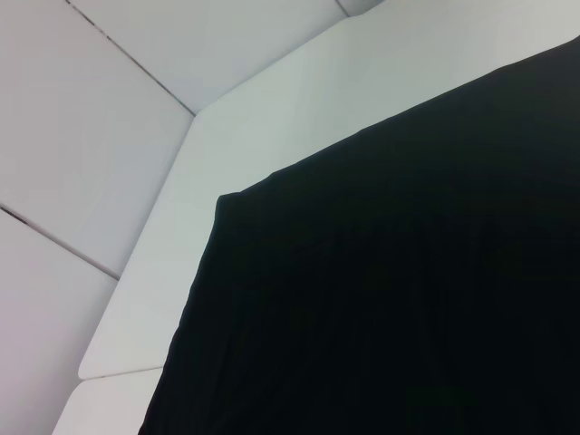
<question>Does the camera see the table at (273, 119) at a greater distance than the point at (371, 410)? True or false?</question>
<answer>True.</answer>
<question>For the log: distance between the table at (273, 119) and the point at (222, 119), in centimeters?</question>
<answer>17.7 cm.</answer>
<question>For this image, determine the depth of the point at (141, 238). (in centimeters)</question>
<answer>95.4 cm.</answer>
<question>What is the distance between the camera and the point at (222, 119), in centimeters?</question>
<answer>101.0 cm.</answer>
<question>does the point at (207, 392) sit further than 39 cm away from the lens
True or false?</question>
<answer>True.</answer>
